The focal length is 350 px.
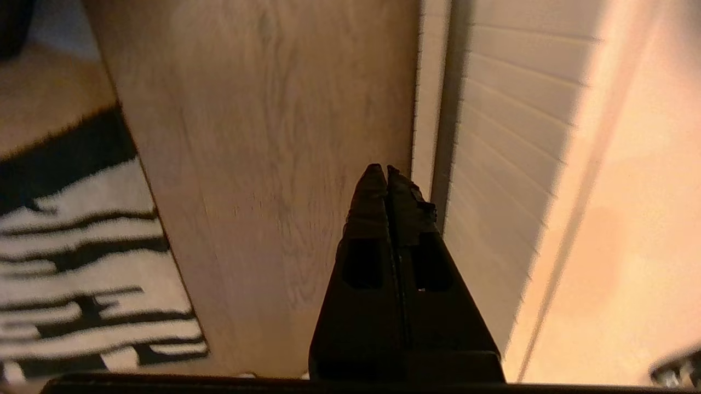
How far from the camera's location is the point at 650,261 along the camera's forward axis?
23.8 centimetres

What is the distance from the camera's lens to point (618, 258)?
0.760ft

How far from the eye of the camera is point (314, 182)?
65.9 centimetres

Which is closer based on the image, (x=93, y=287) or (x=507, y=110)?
(x=507, y=110)

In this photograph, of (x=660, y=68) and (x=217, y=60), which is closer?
(x=660, y=68)

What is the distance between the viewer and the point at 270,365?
2.894 ft

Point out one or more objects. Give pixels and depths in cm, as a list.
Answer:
- handle strip [446, 164]: 36.5 cm

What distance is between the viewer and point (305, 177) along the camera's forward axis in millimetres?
653

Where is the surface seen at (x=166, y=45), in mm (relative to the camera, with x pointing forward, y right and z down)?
(520, -276, -229)

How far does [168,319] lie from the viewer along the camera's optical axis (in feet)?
2.509

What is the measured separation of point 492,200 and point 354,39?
386mm

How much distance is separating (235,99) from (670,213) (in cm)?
55.2

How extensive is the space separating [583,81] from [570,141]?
31mm

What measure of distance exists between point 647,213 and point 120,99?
2.162 ft

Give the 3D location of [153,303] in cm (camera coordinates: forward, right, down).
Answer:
(73.8, -41.8, 22.1)

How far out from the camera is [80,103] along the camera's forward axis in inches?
21.26

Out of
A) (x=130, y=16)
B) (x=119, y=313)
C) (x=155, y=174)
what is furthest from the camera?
(x=119, y=313)

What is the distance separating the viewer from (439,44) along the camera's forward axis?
38.1 cm
